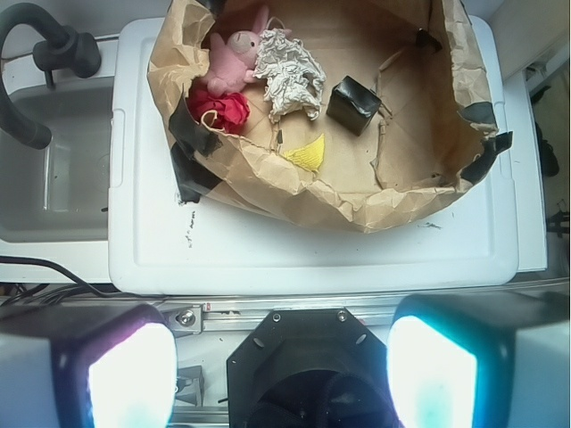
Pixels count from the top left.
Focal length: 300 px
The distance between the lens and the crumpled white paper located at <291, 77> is 27 cm.
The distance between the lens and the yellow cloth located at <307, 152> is 27 cm.
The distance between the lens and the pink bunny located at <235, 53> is 27 cm.
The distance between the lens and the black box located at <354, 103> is 25 cm.
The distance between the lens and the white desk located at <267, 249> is 28 cm.
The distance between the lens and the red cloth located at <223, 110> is 26 cm.
